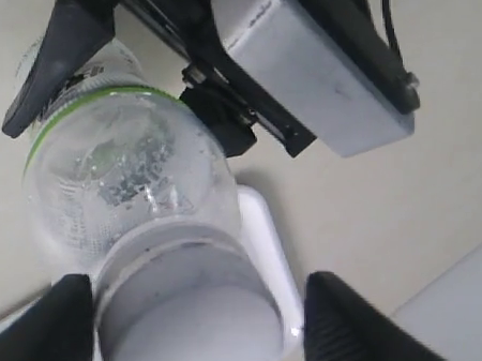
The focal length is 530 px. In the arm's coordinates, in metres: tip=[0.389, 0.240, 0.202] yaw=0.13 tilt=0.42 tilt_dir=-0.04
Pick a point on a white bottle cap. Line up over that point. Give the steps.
White bottle cap: at (185, 354)
Spot straight below the gripper: (202, 312)
Error right in the image ≈ -0.007 m
Error up in the image ≈ -0.002 m
Image right, in the arm's axes = (cos(yaw), sin(yaw)) = (cos(0.13), sin(0.13)) = (0.992, 0.130)
Image up, in the arm's axes = (-sin(yaw), cos(yaw)) = (-0.130, 0.992)
Move = error right × image right + error up × image up = -0.007 × (0.992, 0.130) + (-0.002) × (-0.130, 0.992) = (-0.007, -0.003) m
Target = tip + move = (0.389, 0.240) + (-0.007, -0.003) = (0.382, 0.237) m
Length of the move = √((-0.007)² + (-0.003)²) = 0.008 m
Already lined up (within 0.02 m)? 0.008 < 0.02, so yes
